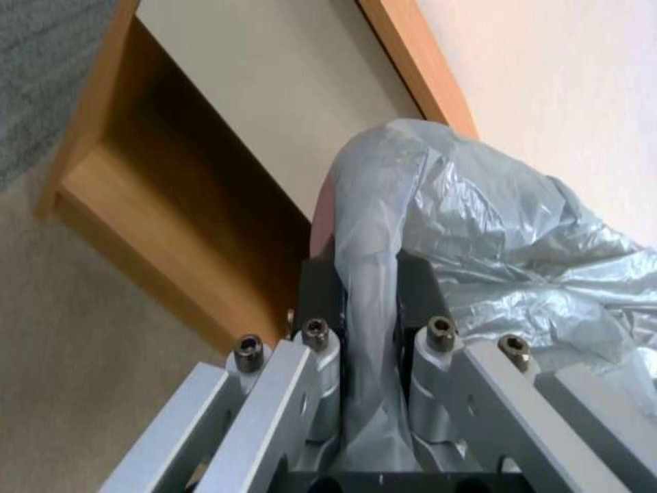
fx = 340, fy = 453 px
> Is the spot at pixel [366, 422] nearer than 2 in to the camera or not? Answer in JSON.
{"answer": false}
> What is the distance between the camera and the spot at pixel [78, 399]? [inches] Answer in JSON.
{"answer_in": 15.1}
> What is the depth value of the spot at pixel [316, 403]? [inches] Answer in JSON.
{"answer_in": 3.4}
> Tell me the distance from the viewpoint to the spot at pixel [282, 150]. [inches] Answer in JSON.
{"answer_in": 13.1}
